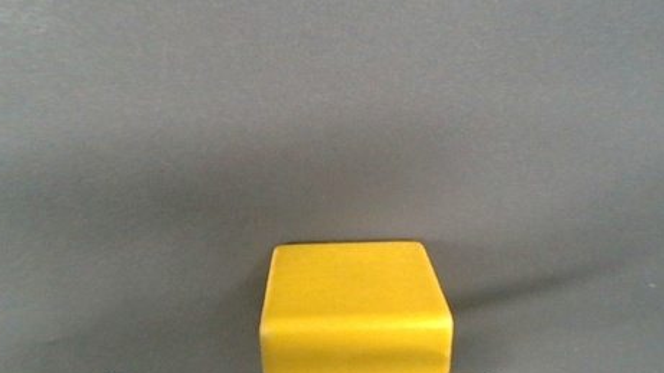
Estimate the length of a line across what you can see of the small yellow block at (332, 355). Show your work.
True size ≈ 4.6 cm
Edge pixels: (262, 358), (450, 352)
Size in the image = √((450 - 262)² + (358 - 352)²) = 188 px
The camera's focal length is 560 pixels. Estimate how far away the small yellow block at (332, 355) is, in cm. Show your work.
Depth = focal length · true size / size in the image = 560 · 4.6 / 188 = 13.7 cm
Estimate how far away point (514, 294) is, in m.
0.194
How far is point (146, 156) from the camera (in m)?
0.175
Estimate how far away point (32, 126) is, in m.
0.171
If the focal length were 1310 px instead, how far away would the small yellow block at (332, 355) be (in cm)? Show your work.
Depth = focal length · true size / size in the image = 1310 · 4.6 / 188 = 32.1 cm
